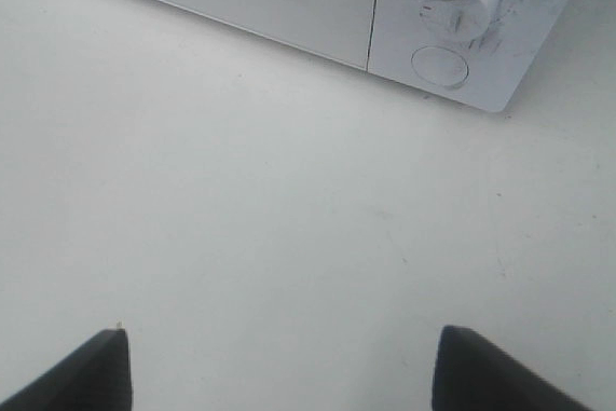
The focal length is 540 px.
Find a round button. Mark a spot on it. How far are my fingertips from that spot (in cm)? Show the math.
Where the fingertips would meet: pixel (281, 367), depth ~ 12.0 cm
Round button: pixel (442, 67), depth ~ 33.7 cm
Forward = object depth - fingertip depth = 33.7 - 12.0 = 21.7 cm
Right of the fingertips ~ 10.1 cm
Down from the fingertips ~ -13.1 cm
Total distance = sqrt(forward**2 + right**2 + down**2) = sqrt(21.7**2 + 10.1**2 + (-13.1)**2) = 27.3 cm
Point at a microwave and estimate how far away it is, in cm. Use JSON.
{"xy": [464, 45], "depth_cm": 31.2}
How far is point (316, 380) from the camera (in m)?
0.33
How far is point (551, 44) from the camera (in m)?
0.39
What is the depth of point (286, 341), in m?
0.34
